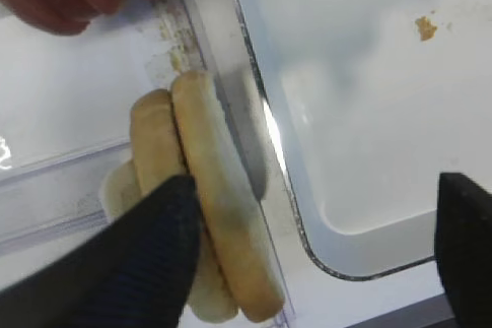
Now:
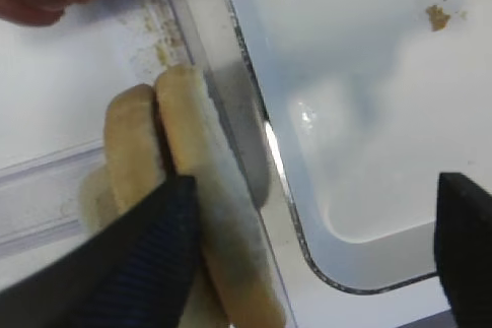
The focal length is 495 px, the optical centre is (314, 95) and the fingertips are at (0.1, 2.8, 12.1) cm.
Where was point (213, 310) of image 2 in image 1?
[223, 290]
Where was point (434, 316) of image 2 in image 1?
[422, 301]
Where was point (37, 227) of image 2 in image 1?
[55, 221]
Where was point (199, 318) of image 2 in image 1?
[211, 297]
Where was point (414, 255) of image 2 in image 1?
[405, 245]
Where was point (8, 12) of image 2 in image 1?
[45, 23]
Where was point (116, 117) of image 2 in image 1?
[140, 119]
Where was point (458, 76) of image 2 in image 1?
[443, 81]
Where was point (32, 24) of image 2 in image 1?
[64, 33]
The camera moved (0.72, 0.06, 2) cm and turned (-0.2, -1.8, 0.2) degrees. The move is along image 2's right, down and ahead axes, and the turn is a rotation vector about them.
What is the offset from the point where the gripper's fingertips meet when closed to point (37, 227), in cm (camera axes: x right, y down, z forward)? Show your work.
In image 1: (55, 221)
Lens distortion: small
Corrected for the turn = (55, 221) rotated by (0.2, 1.8, -0.2) degrees = (75, 218)
Shift in x = 75 - 37 = 38 px
Pixels from centre = 75 - 314 = -239 px
Depth = (focal length * move right - pixels from centre * move ahead) / shift = (495 * 0.72 - (-239) * 2) / 38 = (356.4 - (-478)) / 38 = 834.4 / 38 = 22.0 cm
Right of the camera: about -12.2 cm
Down from the camera: about 5.8 cm
Offset = (right, down, depth) - fingertips = (-12.2, 5.8, 22.0) - (0.1, 2.8, 12.1) = (-12.3, 3.0, 9.9) cm
Is that point where the fingertips would close? no
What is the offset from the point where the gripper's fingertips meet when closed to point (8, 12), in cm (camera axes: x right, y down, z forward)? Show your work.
In image 1: (45, 23)
Lens distortion: small
Corrected for the turn = (45, 23) rotated by (0.2, 1.8, -0.2) degrees = (64, 23)
Shift in x = 64 - 8 = 56 px
Pixels from centre = 64 - 314 = -250 px
Depth = (focal length * move right - pixels from centre * move ahead) / shift = (495 * 0.72 - (-250) * 2) / 56 = (356.4 - (-500)) / 56 = 856.4 / 56 = 15.3 cm
Right of the camera: about -9.3 cm
Down from the camera: about -2.5 cm
Offset = (right, down, depth) - fingertips = (-9.3, -2.5, 15.3) - (0.1, 2.8, 12.1) = (-9.4, -5.3, 3.2) cm
Is that point where the fingertips would close? no
